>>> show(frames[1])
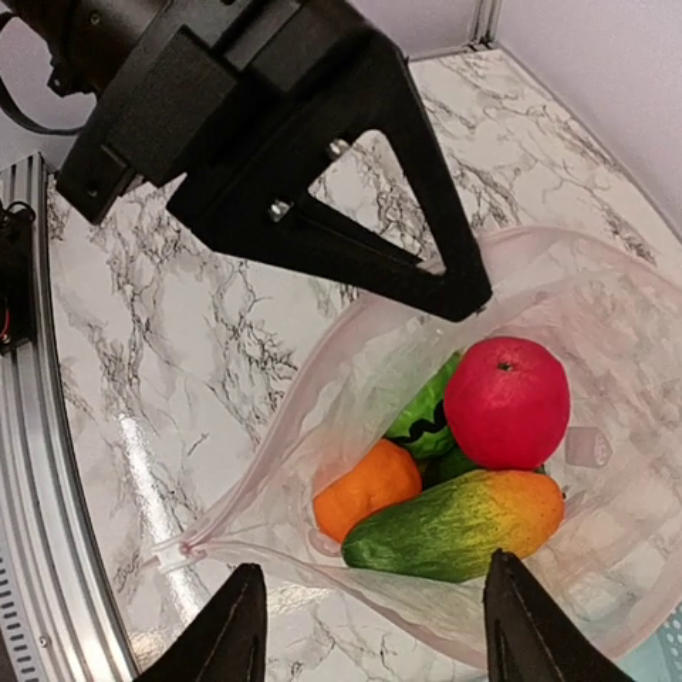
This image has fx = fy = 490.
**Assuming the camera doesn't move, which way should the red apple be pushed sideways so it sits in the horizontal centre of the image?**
left

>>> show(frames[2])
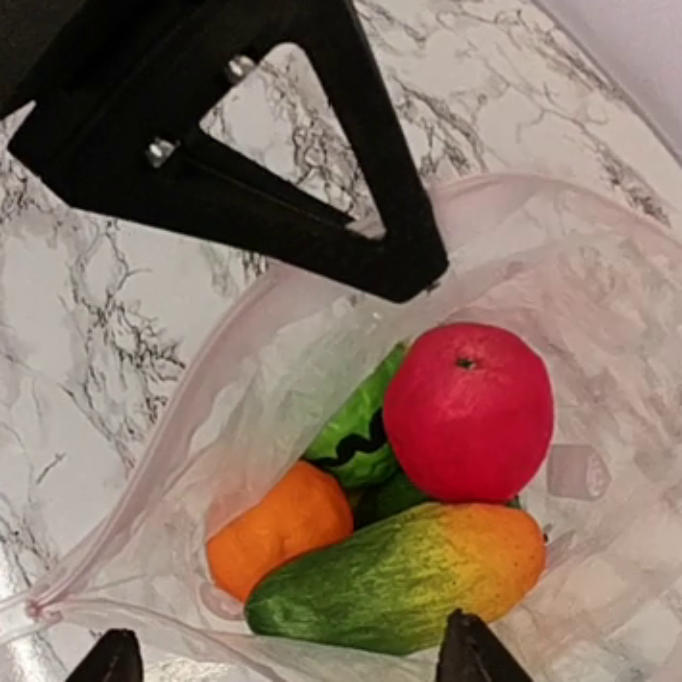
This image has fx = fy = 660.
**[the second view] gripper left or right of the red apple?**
left

